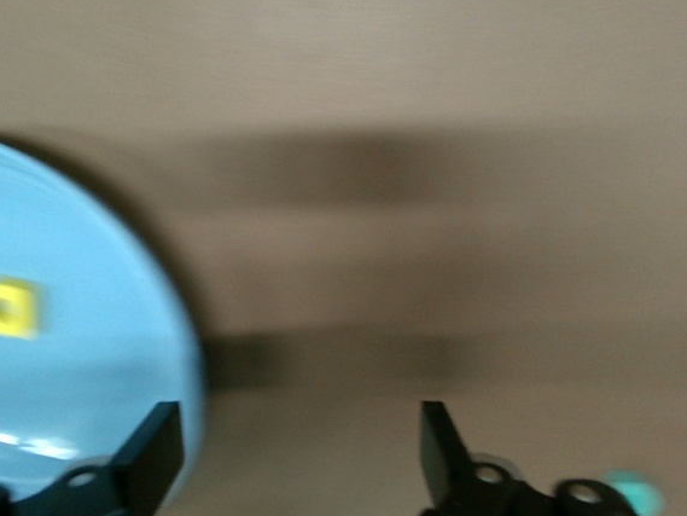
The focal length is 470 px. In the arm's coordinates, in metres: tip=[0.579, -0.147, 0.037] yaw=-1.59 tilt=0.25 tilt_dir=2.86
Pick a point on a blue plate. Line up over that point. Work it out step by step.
Blue plate: at (60, 366)
Spot straight below the gripper: (314, 346)
Gap right in the picture ≈ -0.115 m
Gap up in the picture ≈ -0.009 m
Picture right, in the arm's axes = (cos(yaw), sin(yaw)) = (cos(-1.59), sin(-1.59)) = (-0.019, -1.000)
Picture up, in the arm's axes = (-sin(yaw), cos(yaw)) = (1.000, -0.019)
Move = gap right × picture right + gap up × picture up = -0.115 × (-0.019, -1.000) + (-0.009) × (1.000, -0.019) = (-0.007, 0.115) m
Goal = tip + move = (0.579, -0.147) + (-0.007, 0.115) = (0.572, -0.032) m
Distance to move = √((-0.007)² + 0.115²) = 0.115 m
Lined up before moving (within 0.02 m)? 0.115 ≥ 0.02, so no
